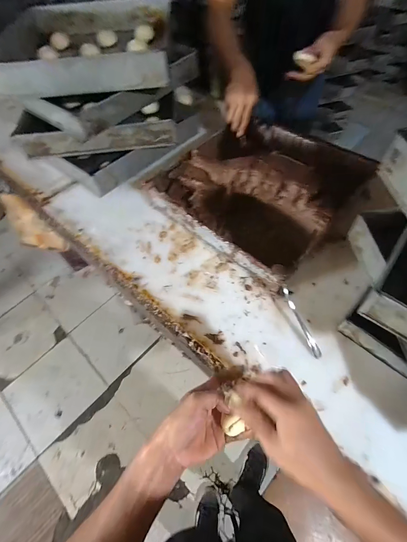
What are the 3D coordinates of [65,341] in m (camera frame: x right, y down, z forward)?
(-0.729, 0.371, 1.441)

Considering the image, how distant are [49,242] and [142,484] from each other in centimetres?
101.0

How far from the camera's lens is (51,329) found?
1.52 metres

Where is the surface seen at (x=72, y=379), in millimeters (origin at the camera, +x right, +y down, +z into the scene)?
(-649, 537, 1354)

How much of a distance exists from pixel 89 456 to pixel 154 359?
48.9 cm

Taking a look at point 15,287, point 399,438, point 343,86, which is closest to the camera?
point 399,438

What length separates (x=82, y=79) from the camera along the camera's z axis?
603 millimetres

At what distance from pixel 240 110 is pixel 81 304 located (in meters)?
1.48

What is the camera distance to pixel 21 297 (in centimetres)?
159.4

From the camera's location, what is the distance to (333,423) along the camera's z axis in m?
0.44

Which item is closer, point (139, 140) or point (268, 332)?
point (268, 332)

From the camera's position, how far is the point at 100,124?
621 mm

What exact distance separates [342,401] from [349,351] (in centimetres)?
8.8

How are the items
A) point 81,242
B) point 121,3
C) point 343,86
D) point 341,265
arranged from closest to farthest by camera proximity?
point 341,265, point 81,242, point 121,3, point 343,86

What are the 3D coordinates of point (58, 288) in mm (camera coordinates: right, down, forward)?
(-882, 109, 1656)

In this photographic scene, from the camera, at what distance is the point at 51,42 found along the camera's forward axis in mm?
776

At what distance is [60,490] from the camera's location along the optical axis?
1133 millimetres

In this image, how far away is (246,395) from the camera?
0.32 m

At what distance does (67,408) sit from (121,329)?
1.411 feet

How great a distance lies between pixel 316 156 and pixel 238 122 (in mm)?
230

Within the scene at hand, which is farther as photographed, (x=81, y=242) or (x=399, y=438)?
(x=81, y=242)

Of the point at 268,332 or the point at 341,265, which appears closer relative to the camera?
the point at 268,332

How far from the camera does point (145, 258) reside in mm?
637
